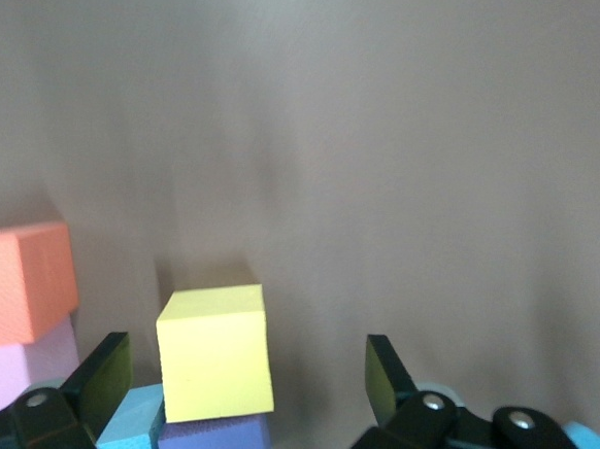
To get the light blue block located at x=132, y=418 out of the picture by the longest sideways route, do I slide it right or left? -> Right
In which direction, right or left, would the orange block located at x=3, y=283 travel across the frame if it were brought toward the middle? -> Right
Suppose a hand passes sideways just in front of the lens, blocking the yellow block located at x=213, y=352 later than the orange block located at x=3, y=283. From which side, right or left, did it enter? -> Left
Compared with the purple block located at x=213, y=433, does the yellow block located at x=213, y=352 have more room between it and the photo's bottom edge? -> Yes
